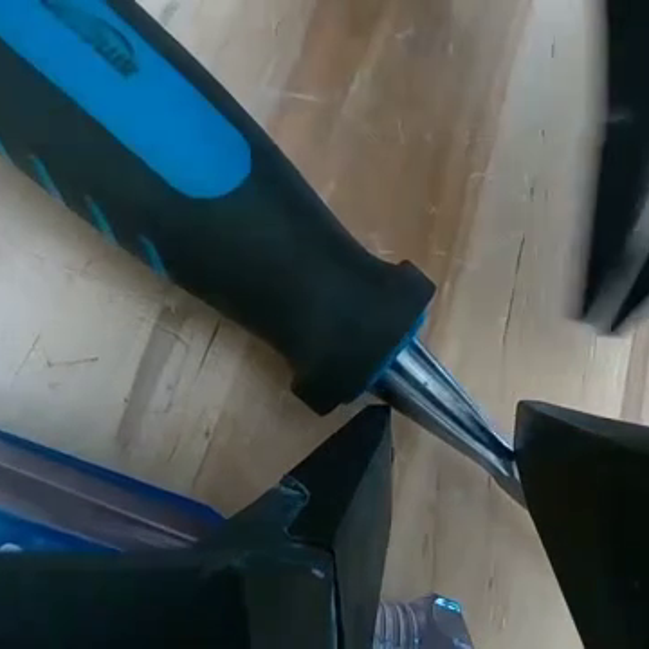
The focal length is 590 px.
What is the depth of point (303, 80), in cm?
12.9
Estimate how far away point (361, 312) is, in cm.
9.6
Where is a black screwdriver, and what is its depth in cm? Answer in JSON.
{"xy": [63, 74], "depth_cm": 8.4}
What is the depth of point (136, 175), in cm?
8.8
